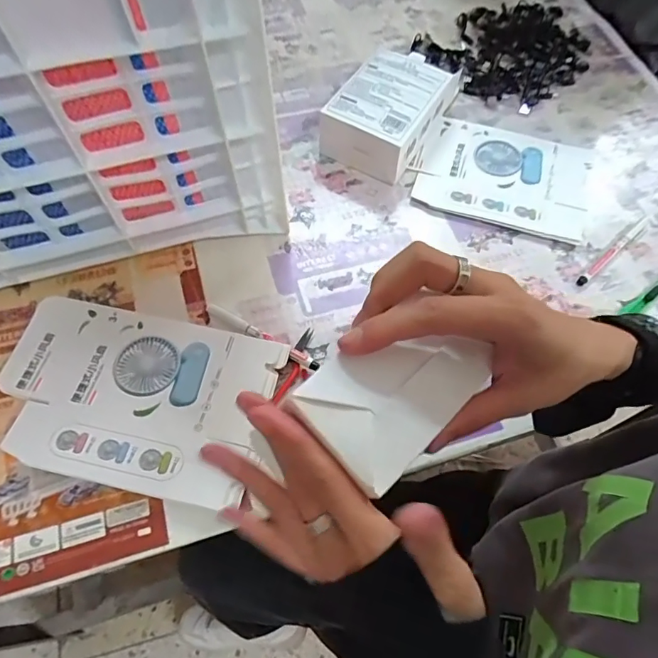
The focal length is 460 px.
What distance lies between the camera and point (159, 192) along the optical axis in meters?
0.48

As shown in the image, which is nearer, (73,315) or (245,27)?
(245,27)

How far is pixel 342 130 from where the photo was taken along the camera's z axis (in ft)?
1.95

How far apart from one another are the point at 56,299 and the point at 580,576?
0.53m

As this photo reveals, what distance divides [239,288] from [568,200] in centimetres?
42.7

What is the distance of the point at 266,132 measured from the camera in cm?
45.7

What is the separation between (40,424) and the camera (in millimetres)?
435

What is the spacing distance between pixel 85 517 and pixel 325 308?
0.30 metres

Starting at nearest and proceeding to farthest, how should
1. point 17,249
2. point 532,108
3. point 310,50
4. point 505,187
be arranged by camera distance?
point 17,249 → point 505,187 → point 532,108 → point 310,50

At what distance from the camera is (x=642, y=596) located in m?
0.21

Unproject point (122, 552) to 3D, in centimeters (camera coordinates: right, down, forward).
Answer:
(-17.5, 19.1, 38.5)

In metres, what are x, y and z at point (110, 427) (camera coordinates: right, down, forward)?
(-0.201, 0.093, 0.430)

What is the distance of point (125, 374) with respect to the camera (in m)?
0.46

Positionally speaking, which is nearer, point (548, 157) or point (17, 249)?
point (17, 249)

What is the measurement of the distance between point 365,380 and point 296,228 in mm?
391

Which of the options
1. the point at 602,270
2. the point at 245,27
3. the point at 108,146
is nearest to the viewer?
the point at 245,27

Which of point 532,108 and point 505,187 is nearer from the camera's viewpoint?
point 505,187

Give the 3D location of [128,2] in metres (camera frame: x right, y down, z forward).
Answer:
(-0.137, -0.223, 0.350)

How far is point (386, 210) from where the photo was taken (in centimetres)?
59.3

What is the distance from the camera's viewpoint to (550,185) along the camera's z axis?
0.61m

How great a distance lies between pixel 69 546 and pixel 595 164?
0.74 m

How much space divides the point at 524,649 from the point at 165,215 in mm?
506

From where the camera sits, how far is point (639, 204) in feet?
1.97
